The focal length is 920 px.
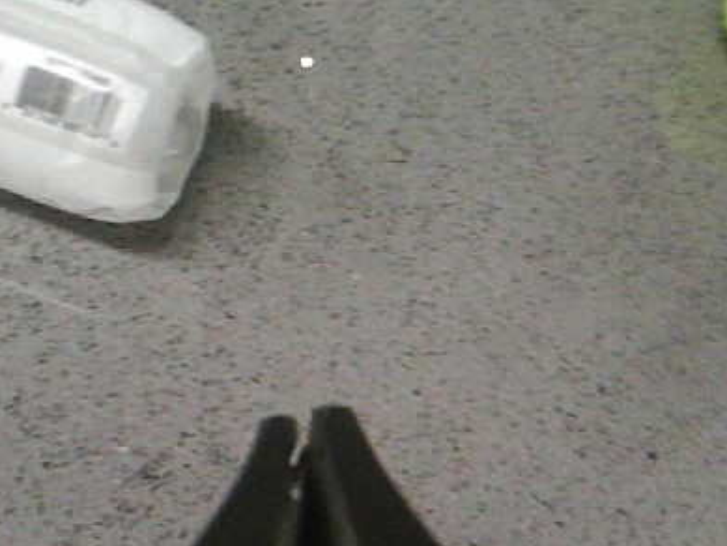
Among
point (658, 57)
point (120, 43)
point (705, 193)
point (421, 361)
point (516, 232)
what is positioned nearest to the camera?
point (120, 43)

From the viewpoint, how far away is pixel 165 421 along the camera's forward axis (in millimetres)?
296

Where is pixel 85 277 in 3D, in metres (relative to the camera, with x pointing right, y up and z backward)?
(-0.097, -0.002, -0.315)

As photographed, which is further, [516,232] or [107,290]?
[516,232]

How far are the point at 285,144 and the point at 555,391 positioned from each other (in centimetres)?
13.7

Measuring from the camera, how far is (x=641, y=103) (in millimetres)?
409

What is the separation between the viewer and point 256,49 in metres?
0.381

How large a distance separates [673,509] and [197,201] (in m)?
0.196

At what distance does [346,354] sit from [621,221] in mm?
130

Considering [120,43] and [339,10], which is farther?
[339,10]

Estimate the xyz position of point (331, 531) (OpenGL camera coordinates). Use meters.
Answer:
(-0.003, -0.024, -0.088)

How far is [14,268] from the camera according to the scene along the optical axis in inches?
12.22

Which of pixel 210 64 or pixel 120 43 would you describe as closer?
pixel 120 43

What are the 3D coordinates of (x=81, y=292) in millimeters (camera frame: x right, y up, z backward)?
(-97, -7, -311)

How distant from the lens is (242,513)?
0.089 meters

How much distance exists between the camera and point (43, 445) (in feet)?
0.932

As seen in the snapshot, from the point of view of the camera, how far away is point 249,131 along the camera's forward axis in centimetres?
35.9

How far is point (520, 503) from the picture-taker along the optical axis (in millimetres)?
308

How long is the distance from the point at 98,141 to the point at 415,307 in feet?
0.420

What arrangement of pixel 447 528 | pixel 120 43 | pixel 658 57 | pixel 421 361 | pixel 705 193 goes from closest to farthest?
pixel 120 43 < pixel 447 528 < pixel 421 361 < pixel 705 193 < pixel 658 57

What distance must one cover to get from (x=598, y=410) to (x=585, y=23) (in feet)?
0.623

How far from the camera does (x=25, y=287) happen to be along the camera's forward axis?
30.8cm

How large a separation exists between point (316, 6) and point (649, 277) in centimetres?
17.9
